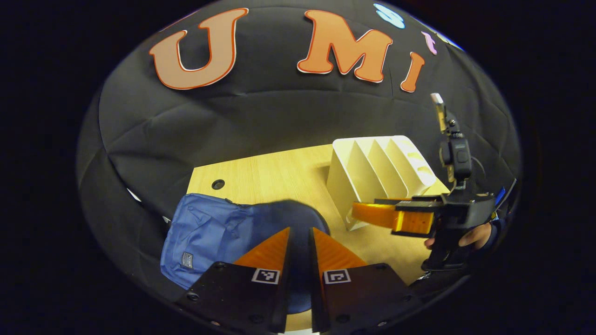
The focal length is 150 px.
Measured from the camera, the farther of the surface at (315, 84) and the surface at (204, 202) is the surface at (315, 84).
The estimated depth of the surface at (175, 155) from the camera is 48.0 centimeters.
The surface at (254, 75) is at a depth of 34.7 centimeters.
The surface at (201, 95) sits 34.9 centimeters from the camera.
The distance from the camera to the surface at (335, 269) comes out to 7.1 centimeters.
A straight line from the surface at (204, 202) to the surface at (175, 155) would be 35.3 centimeters long.
The surface at (293, 196) lies at roughly 51.1 centimeters from the camera.
